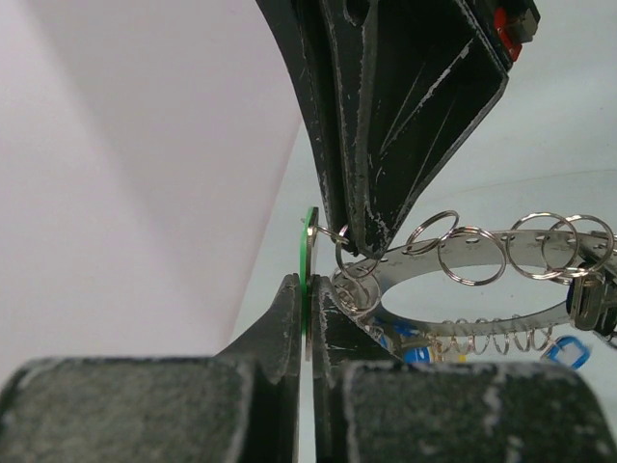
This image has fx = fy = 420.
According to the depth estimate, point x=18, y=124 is 580 millimeters from the camera.
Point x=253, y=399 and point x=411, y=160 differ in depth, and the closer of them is point x=253, y=399.
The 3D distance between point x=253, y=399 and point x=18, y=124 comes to 692 millimeters.
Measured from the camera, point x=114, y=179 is 654 millimeters away.
